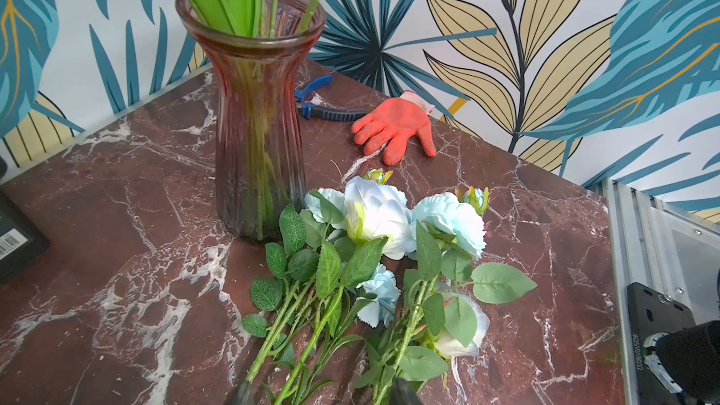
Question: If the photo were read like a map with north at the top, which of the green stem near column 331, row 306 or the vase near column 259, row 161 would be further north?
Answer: the vase

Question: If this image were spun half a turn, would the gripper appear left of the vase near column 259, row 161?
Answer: yes

